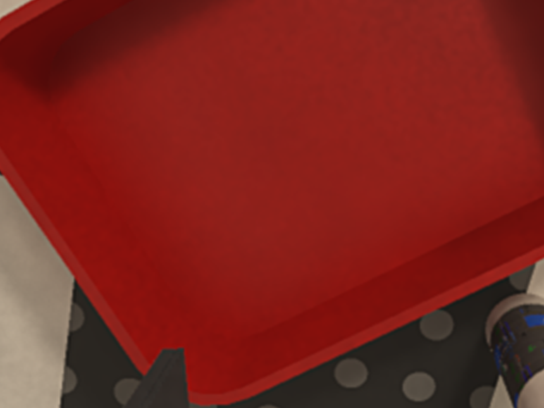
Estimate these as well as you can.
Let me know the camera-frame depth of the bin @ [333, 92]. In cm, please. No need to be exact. 35 cm
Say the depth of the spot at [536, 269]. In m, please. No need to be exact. 0.36 m
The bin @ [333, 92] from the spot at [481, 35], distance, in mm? 88 mm
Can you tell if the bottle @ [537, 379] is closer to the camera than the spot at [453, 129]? yes
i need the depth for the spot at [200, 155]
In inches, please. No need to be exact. 15 in
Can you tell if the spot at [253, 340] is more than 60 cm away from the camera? no
